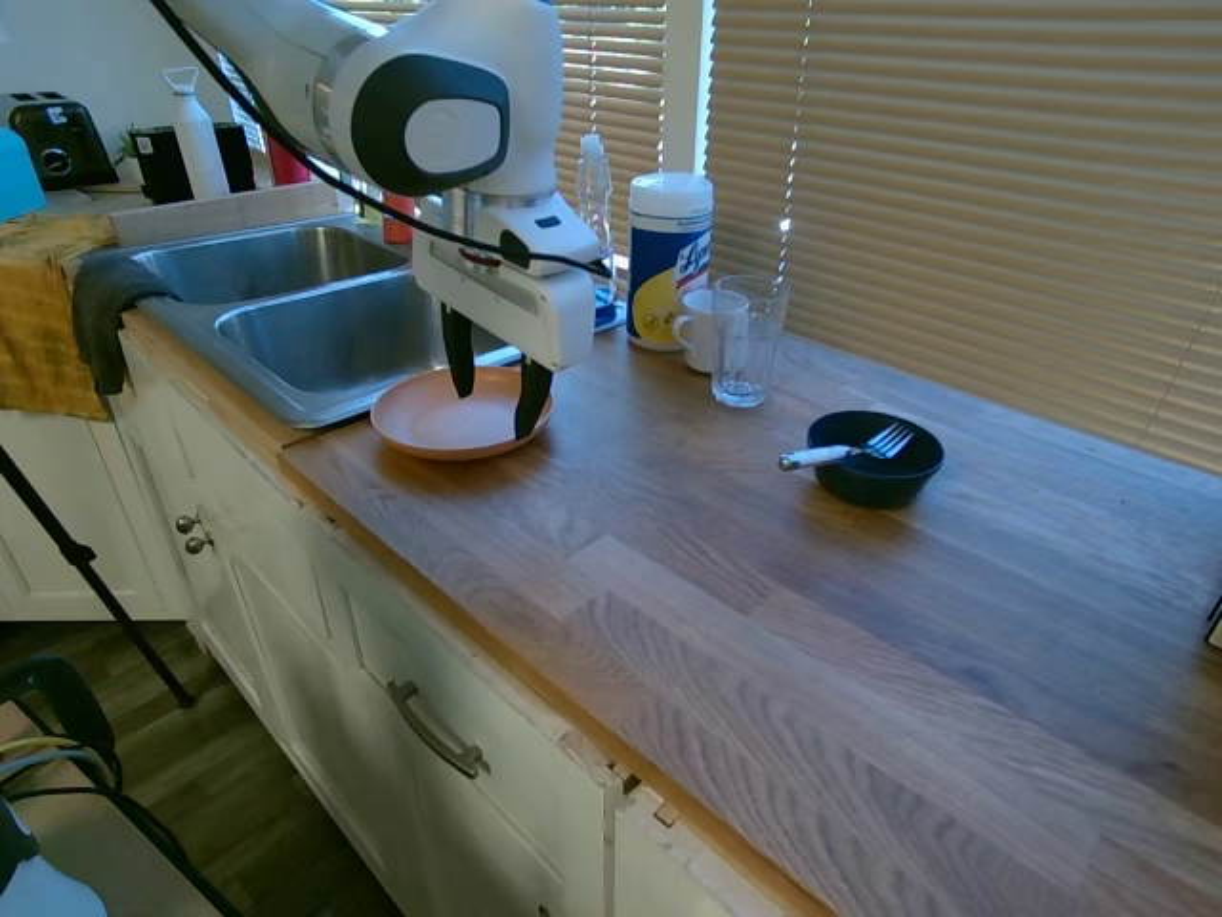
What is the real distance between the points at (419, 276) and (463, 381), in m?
0.102
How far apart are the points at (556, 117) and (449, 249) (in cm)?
15.3
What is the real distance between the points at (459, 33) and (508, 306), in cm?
19.5
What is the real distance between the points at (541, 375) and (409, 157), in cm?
21.3
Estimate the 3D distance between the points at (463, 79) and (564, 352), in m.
0.196
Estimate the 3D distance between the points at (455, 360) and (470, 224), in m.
0.166
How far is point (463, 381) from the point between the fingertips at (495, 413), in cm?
4.4
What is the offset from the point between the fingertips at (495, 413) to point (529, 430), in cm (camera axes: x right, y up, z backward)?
3.5, -1.7, 3.0
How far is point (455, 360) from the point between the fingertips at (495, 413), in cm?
6.1
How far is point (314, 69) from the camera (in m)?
0.461
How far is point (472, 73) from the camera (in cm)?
45.9
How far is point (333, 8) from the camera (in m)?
0.494
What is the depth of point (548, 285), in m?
0.544
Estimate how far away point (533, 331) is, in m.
0.585
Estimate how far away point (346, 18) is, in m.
0.478
